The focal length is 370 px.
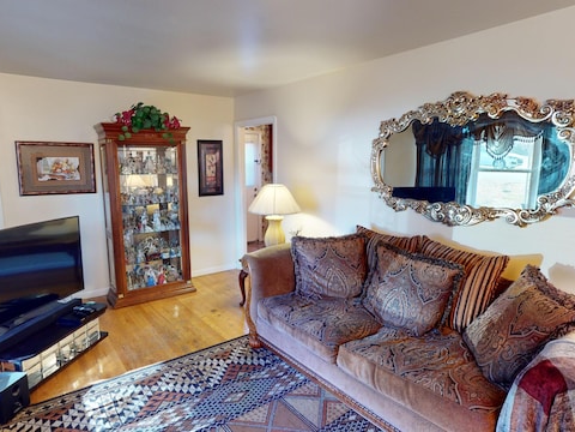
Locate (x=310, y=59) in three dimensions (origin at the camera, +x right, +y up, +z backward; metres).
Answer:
(0.18, 1.25, -2.95)

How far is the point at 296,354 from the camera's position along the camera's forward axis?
2473 mm

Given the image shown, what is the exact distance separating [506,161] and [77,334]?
10.6 feet

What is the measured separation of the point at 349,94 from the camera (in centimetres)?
327

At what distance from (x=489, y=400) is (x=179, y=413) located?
1661 mm

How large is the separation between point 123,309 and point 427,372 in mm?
3013

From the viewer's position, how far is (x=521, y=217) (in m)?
2.32

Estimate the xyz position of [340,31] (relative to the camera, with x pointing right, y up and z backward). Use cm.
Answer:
(33, 116, -232)

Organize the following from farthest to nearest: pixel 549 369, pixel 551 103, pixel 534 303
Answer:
pixel 551 103, pixel 534 303, pixel 549 369

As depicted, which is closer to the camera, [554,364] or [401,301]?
[554,364]

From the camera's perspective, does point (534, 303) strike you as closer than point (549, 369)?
No

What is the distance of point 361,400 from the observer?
6.78ft

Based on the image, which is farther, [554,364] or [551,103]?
[551,103]

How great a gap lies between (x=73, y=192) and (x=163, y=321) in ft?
5.35

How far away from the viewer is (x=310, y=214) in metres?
3.84

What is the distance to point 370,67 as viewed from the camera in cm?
307

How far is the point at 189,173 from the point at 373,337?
3.13 metres

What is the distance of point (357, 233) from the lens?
301cm

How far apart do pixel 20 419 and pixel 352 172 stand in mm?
2947

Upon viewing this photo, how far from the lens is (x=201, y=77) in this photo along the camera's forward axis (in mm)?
3468

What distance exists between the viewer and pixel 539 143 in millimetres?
2222

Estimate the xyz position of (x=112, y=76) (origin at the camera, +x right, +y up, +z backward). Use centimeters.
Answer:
(-166, 131, -336)

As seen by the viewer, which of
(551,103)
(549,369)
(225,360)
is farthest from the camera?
(225,360)
